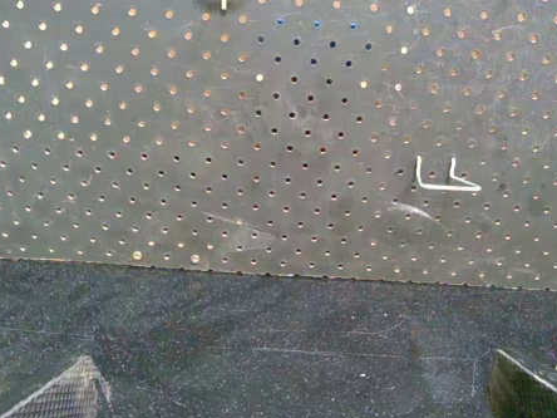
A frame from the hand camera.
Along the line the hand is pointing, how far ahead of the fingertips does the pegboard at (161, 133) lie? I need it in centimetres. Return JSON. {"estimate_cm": 24.1}
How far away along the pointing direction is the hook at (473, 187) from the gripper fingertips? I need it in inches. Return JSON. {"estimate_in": 9.8}
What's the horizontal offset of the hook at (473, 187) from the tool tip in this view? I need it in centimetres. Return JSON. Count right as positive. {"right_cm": 14.0}
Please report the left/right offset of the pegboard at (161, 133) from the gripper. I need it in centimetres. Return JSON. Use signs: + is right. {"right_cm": -11.1}
